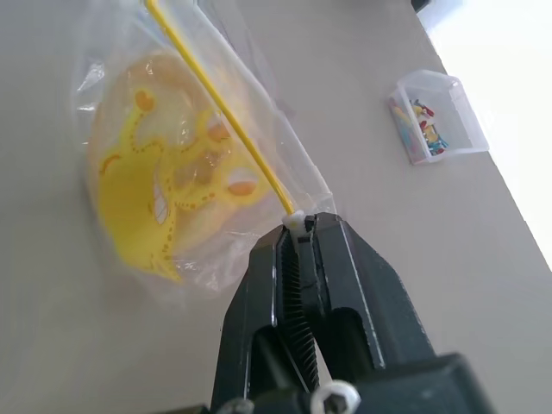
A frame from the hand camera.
How far from the camera would you say the point at (308, 304) is?
6.5 centimetres

How far from the camera would you say the point at (329, 296) is?
6.3 centimetres

How far from the camera would you say the point at (81, 182) is?
16.8 centimetres

How far from the camera would you say the point at (220, 366) is?
6.2 centimetres

